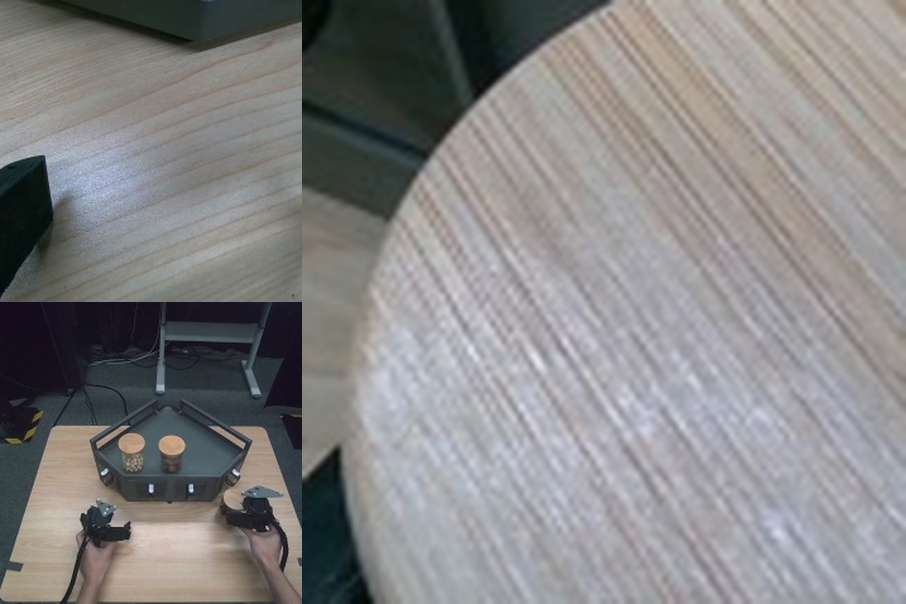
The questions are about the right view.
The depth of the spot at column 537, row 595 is 63 mm.
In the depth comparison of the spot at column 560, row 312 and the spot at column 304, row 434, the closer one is the spot at column 560, row 312.
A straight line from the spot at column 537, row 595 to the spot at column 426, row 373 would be 15 mm long.
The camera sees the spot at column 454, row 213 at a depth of 77 mm.
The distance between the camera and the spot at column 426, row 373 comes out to 71 mm.
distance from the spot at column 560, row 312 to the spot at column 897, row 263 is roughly 20 mm
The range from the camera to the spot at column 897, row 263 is 70 mm.
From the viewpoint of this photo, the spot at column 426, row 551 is 65 mm away.
